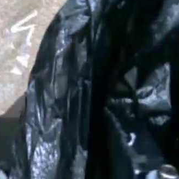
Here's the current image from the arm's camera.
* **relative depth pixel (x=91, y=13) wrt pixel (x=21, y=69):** -8.8 inches
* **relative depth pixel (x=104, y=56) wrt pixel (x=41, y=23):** -9.5 inches
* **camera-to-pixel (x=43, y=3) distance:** 14.6 inches
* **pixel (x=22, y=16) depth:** 14.2 inches
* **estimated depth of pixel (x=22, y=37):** 13.9 inches
